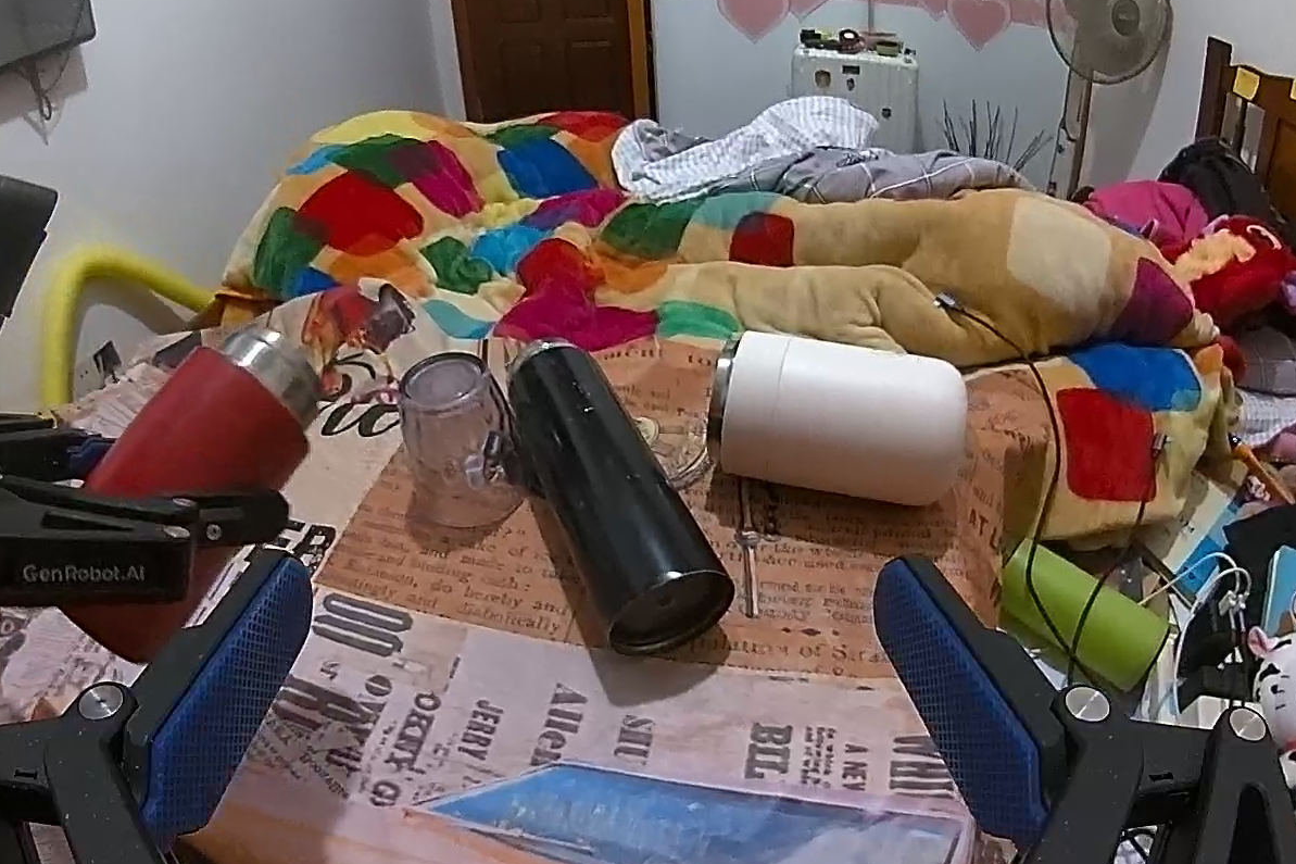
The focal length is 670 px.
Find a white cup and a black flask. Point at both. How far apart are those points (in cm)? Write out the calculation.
White cup: pixel (843, 428), depth ≈ 33.0 cm
Black flask: pixel (617, 502), depth ≈ 31.7 cm
Difference in the image plane ≈ 12.3 cm
Depth difference = 33.0 − 31.7 = 1.3 cm
Straight-line distance = √(difference in the image plane² + depth difference²) = √(12.3² + 1.3²) = 12.4 cm
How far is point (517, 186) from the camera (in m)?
1.054
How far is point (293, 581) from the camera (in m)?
0.107
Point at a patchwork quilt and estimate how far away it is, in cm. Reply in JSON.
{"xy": [563, 232], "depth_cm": 87.8}
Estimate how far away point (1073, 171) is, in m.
1.594
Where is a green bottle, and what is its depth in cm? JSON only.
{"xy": [1080, 611], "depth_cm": 39.5}
